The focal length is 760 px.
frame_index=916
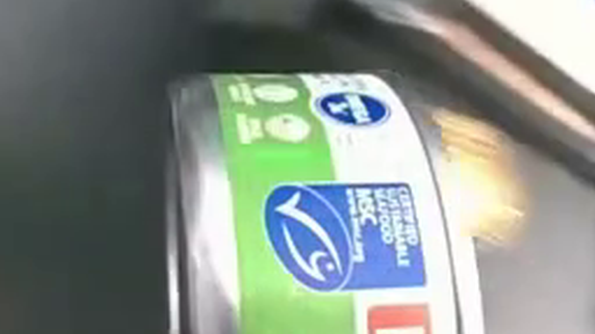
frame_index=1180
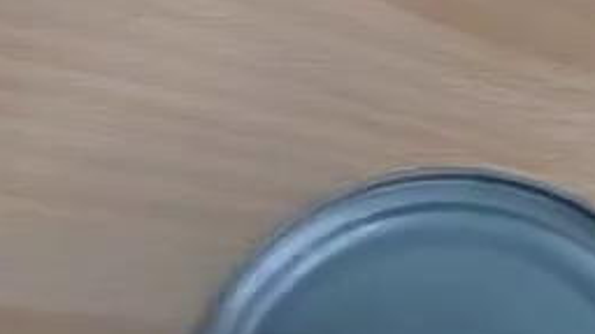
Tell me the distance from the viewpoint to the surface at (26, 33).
around 15.2 centimetres
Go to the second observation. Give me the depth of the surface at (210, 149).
around 14.8 centimetres
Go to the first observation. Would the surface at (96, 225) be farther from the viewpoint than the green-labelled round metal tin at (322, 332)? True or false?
true
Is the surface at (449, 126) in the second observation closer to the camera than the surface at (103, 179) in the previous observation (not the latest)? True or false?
true
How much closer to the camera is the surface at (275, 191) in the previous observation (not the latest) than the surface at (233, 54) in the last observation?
6.2 centimetres
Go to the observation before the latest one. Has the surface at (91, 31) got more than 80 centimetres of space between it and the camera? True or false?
false
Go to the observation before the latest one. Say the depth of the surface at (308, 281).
around 8.5 centimetres
